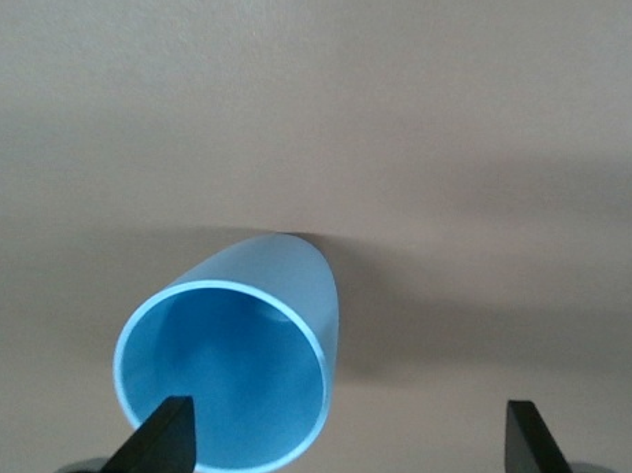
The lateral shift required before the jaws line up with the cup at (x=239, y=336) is 6.5 cm left.
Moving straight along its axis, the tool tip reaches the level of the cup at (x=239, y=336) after 10.6 cm.
